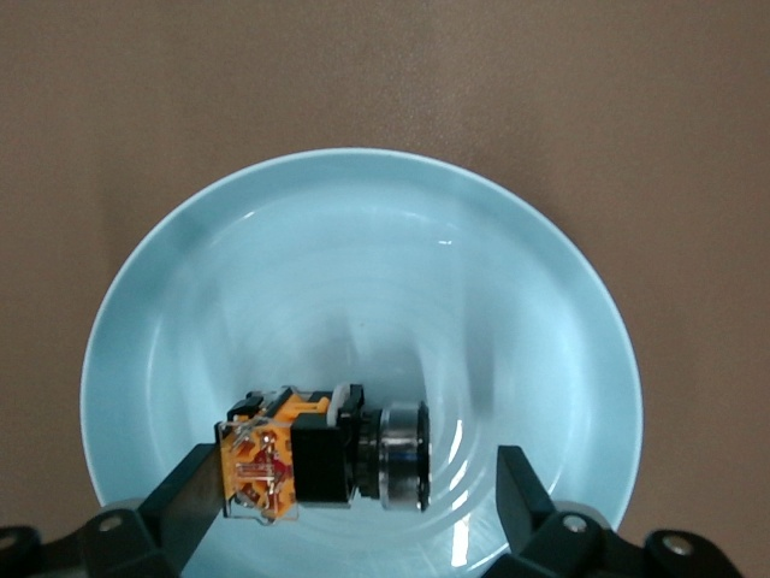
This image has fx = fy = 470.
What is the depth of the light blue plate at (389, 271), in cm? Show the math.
Real size ≈ 18.3 cm
Opposite edges: (84, 363), (634, 363)
Apparent size = 634 - 84 = 550 px
Depth = focal length · real size / apparent size = 470 · 18.3 / 550 = 15.6 cm
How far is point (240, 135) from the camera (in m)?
0.163
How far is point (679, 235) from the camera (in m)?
0.165
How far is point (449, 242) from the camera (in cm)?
16.1
